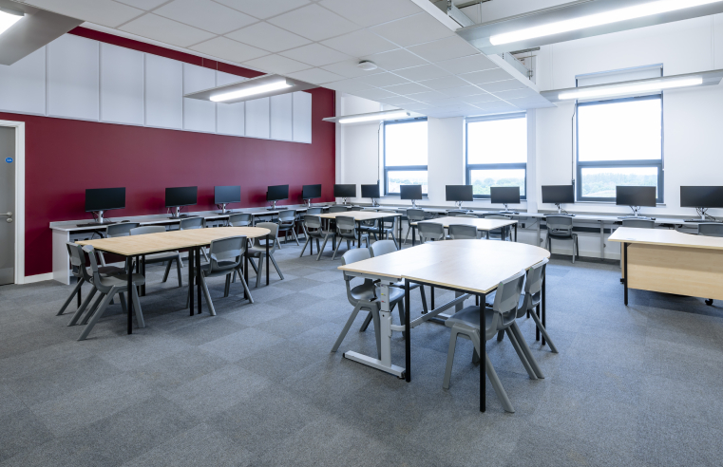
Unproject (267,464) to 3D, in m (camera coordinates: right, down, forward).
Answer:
(-0.42, 1.03, 1.77)

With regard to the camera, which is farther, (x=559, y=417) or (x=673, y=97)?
(x=673, y=97)

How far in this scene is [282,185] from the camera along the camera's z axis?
27.3ft

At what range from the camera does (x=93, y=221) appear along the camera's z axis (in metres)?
5.68

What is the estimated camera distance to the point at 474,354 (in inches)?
108

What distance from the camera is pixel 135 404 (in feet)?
7.44

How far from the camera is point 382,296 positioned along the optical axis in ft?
8.42

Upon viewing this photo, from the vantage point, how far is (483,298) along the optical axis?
217cm

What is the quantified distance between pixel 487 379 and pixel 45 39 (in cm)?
514

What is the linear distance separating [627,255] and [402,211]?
14.6ft

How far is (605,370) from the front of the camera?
8.60ft

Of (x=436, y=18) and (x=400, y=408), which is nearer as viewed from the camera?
(x=400, y=408)

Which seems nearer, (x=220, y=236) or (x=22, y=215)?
(x=220, y=236)

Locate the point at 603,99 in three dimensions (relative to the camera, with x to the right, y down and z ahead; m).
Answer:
(4.01, -2.22, 6.60)

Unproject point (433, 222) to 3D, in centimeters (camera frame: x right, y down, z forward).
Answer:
(100, -15, 552)

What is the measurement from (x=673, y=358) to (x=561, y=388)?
107 centimetres

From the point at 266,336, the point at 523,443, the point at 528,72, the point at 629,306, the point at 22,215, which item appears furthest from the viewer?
the point at 528,72

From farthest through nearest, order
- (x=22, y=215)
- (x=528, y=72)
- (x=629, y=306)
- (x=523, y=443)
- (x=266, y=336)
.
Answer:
(x=528, y=72), (x=22, y=215), (x=629, y=306), (x=266, y=336), (x=523, y=443)

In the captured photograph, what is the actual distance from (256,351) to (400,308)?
116 centimetres

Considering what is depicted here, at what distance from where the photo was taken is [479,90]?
582 centimetres

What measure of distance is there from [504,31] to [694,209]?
4.56m

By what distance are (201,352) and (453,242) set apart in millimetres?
2473

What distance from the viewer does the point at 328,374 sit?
260 centimetres
